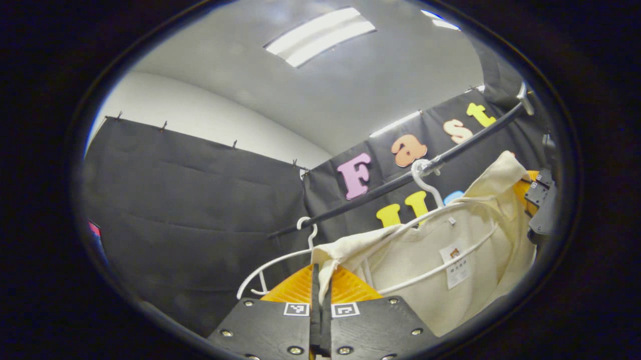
**Question:** How far is pixel [384, 111] to pixel [400, 88]?
Options: 16 centimeters | 53 centimeters | 29 centimeters | 8 centimeters
**Answer:** 53 centimeters

**Question:** Camera-to-pixel [424, 83] range?
Options: 148 centimeters | 93 centimeters
**Answer:** 148 centimeters

**Question:** depth check: pixel [194, 145] vs pixel [400, 88], which is farther
Options: pixel [194, 145] | pixel [400, 88]
**Answer:** pixel [400, 88]

**Question:** Estimate the distance from the camera to pixel [384, 111].
Options: 454 centimeters | 213 centimeters | 311 centimeters | 664 centimeters
**Answer:** 213 centimeters

**Question:** Order pixel [350, 105] and pixel [386, 206] by distance to the camera: which is closest?
Options: pixel [350, 105] | pixel [386, 206]
**Answer:** pixel [386, 206]

**Question:** What distance is pixel [371, 102] from the camera at?
Options: 198 centimeters | 110 centimeters
**Answer:** 198 centimeters

